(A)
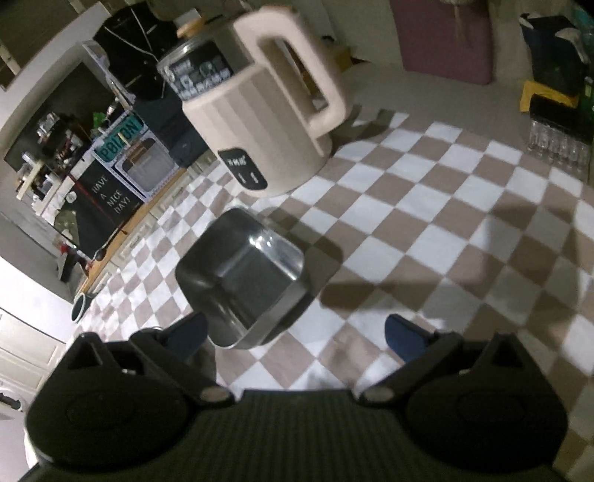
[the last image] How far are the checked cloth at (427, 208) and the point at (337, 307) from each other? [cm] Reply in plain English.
Estimated: 12.6 cm.
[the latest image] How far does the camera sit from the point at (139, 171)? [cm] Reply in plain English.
About 159.2 cm from the camera.
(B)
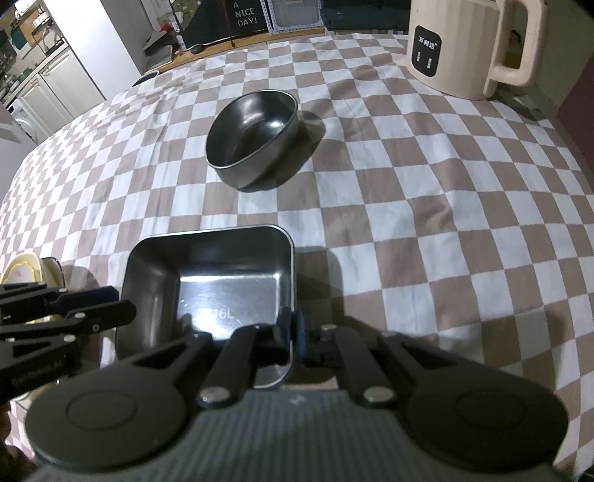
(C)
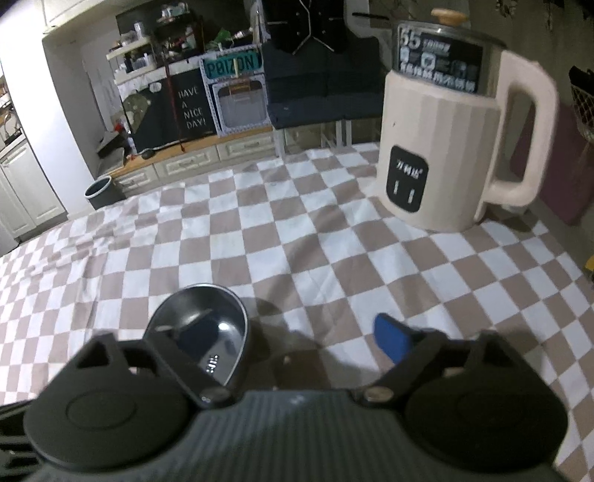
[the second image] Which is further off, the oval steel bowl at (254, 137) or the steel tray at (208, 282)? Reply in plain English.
I'd go with the oval steel bowl.
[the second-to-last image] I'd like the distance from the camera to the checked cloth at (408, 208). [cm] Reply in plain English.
22.5 cm from the camera.
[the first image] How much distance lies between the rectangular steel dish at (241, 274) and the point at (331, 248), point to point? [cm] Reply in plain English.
Around 10.1 cm.
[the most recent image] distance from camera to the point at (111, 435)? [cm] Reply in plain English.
Looks like 3.6 cm.
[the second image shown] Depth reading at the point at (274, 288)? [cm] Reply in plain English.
Close to 21.3 cm.
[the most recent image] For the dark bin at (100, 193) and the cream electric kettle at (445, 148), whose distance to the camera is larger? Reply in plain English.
Looks like the dark bin.
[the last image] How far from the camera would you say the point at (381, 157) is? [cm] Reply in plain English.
I'd say 29.0 cm.
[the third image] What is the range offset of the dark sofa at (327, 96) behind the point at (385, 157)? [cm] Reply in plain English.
By about 131.3 cm.
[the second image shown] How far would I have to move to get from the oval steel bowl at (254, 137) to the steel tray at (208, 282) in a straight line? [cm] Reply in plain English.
Roughly 16.3 cm in a straight line.
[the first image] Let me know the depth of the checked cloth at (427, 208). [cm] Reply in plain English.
Its depth is about 23.8 cm.
